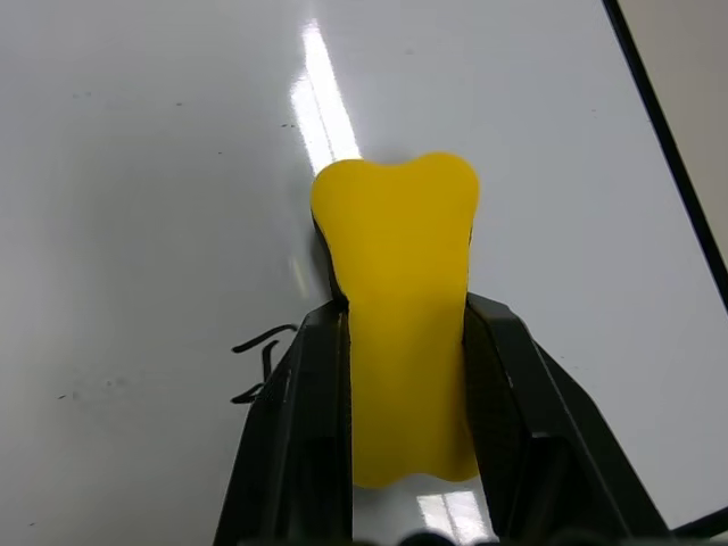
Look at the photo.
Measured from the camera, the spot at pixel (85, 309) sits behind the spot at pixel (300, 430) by 1.9 in.
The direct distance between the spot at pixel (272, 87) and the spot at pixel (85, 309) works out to 3.0 in.
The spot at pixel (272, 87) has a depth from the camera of 4.9 in.
